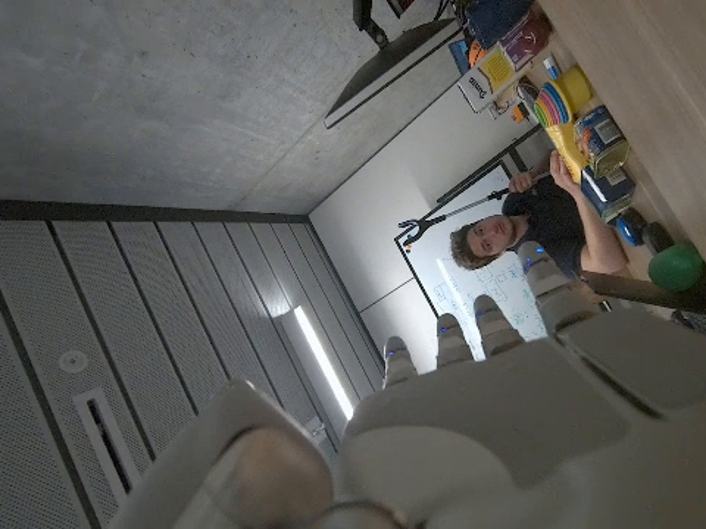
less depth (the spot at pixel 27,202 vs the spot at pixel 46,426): the spot at pixel 46,426
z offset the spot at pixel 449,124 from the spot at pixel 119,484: 112 centimeters
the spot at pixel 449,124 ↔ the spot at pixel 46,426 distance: 239 centimeters
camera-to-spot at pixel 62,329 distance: 123 centimeters
